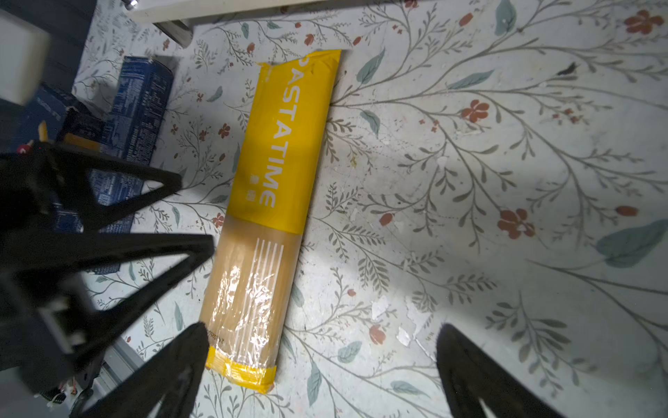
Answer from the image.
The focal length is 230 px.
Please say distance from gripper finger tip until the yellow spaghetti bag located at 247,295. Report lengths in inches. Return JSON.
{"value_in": 4.7}
